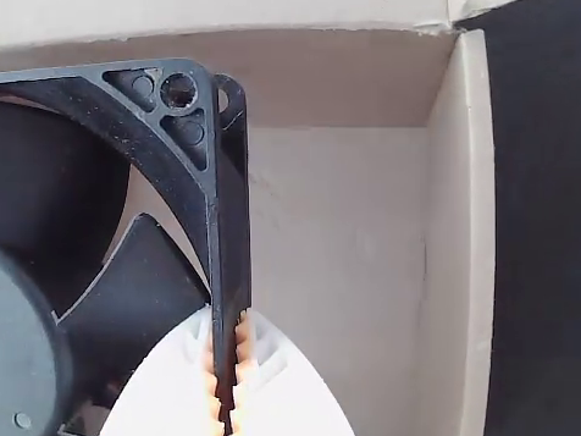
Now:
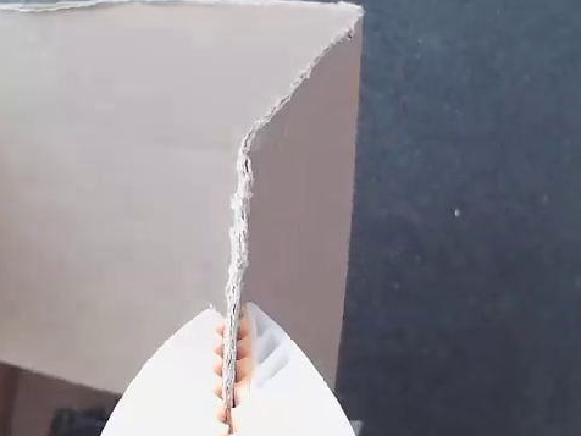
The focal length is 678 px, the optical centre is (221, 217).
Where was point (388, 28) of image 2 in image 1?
out of view
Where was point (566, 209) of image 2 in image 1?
out of view
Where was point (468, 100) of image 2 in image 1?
out of view
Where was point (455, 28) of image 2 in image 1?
out of view
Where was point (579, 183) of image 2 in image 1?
out of view
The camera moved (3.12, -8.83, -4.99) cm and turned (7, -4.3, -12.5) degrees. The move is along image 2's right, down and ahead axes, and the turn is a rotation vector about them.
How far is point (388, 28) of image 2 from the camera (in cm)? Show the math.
Match in image 1: out of view, so can't triangulate
Depth by eye ≈ 32.9 cm
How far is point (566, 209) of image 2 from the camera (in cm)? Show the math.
Match in image 1: out of view, so can't triangulate
Depth by eye ≈ 27.9 cm
